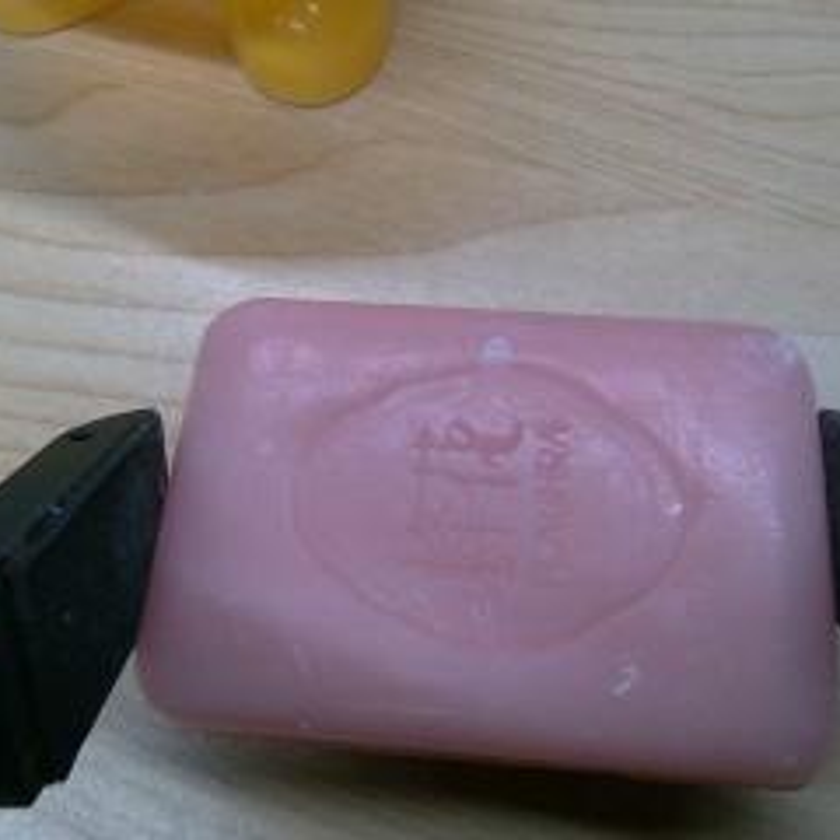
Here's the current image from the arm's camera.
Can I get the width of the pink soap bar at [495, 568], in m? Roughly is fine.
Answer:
approx. 0.05 m
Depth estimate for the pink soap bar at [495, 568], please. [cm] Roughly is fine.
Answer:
approx. 8 cm
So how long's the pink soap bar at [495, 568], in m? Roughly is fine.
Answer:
approx. 0.07 m
